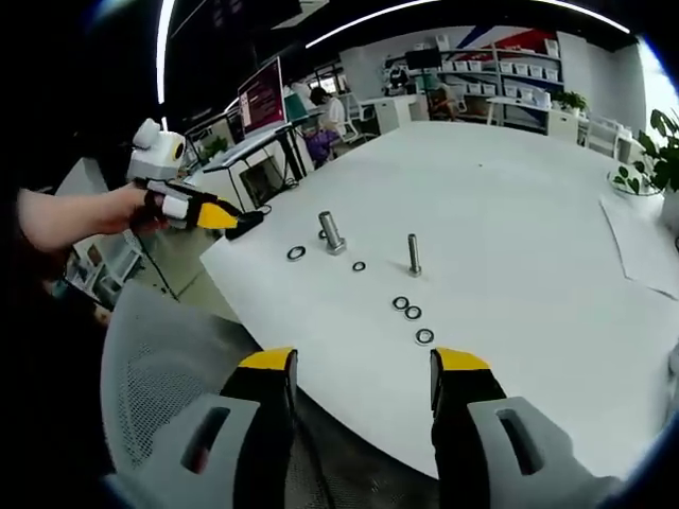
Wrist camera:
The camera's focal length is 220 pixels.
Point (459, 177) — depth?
444 millimeters
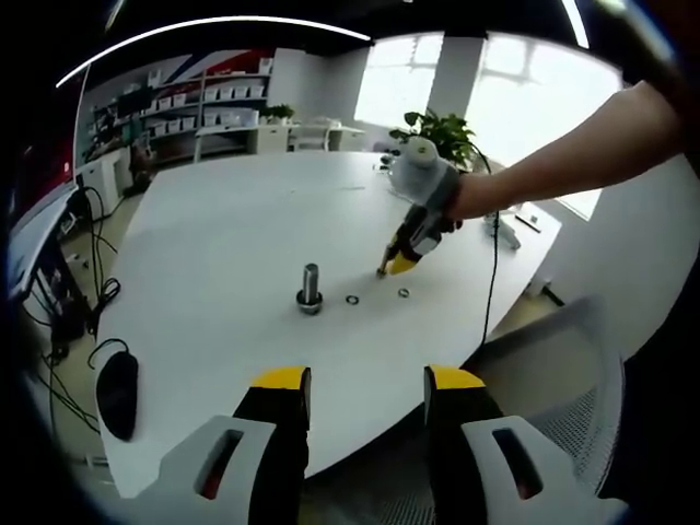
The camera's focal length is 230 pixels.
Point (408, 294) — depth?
367 millimeters
